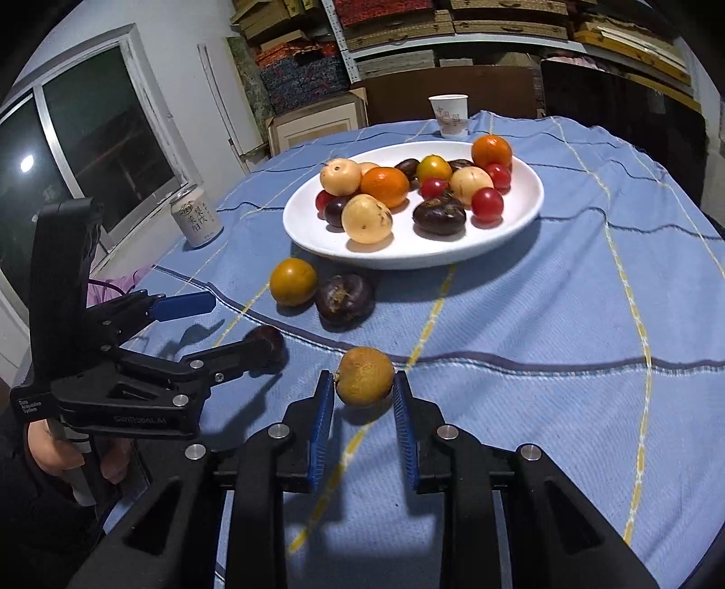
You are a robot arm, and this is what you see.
Q: Say which is more distant from the camera: pixel (326, 184) or the small brownish-yellow fruit at (365, 375).
A: Pixel (326, 184).
Q: At what distance from the camera does pixel (147, 415) appear, in m?
A: 0.081m.
Q: What's the camera depth reading for pixel (299, 316), in m?
A: 0.212m.
Q: How distant is the small brownish-yellow fruit at (365, 375) from pixel (554, 364), in m?
A: 0.106m.
Q: Estimate depth: pixel (401, 385). Use m.
A: 0.109m.
Q: How much further away from here is pixel (554, 364) than pixel (456, 495), in m?
A: 0.076m.
Q: How far off is pixel (525, 314) from whoever took this picture, in m?
A: 0.153m.
